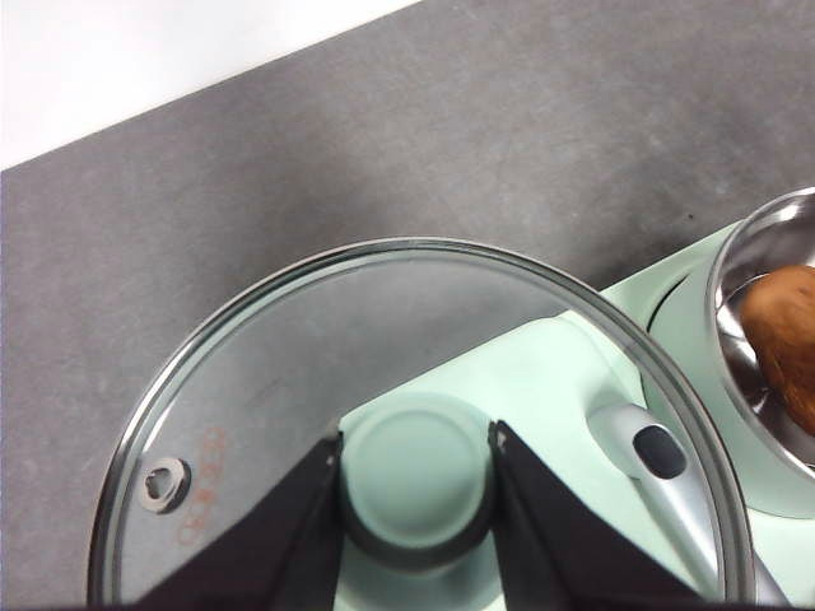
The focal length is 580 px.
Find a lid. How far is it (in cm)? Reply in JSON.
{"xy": [460, 331], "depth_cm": 34.7}
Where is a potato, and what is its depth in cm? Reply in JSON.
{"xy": [779, 302], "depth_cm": 28.4}
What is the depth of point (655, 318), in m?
0.34
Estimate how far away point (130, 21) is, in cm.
39.6
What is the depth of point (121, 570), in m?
0.14
